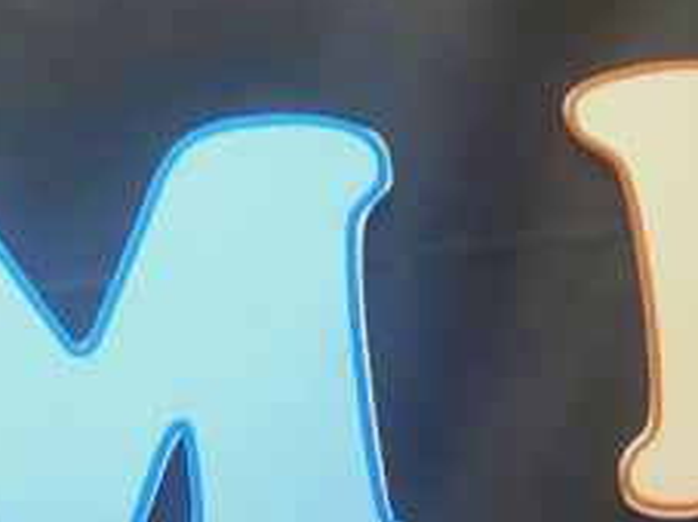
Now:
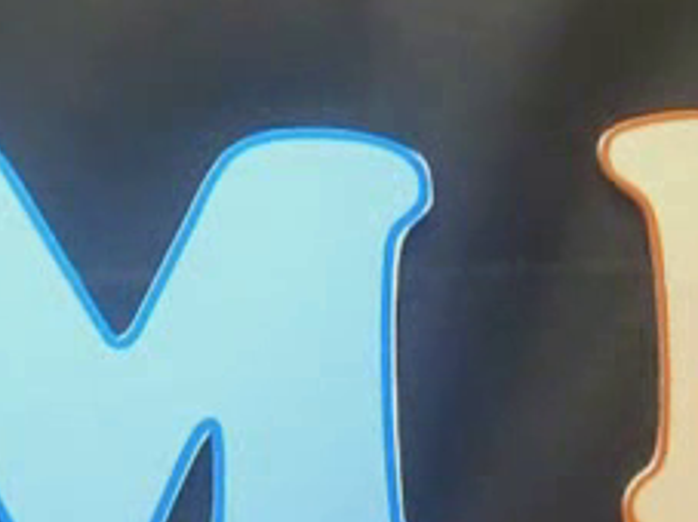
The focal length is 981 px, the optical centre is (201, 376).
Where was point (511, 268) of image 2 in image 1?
[482, 241]
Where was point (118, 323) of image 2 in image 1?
[78, 331]
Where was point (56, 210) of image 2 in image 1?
[7, 222]
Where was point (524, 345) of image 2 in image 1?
[500, 321]
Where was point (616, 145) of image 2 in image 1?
[583, 106]
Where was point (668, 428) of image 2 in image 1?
[660, 392]
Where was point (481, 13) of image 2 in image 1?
out of view
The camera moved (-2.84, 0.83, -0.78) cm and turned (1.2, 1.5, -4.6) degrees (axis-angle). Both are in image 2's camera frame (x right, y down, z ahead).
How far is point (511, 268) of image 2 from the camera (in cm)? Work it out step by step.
Same point in image 1: (482, 241)
Lens distortion: too large to triangulate
Depth by eye ~ 50.7 cm
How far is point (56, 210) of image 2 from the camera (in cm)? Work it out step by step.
Same point in image 1: (7, 222)
Lens distortion: too large to triangulate
Depth by eye ~ 47.7 cm
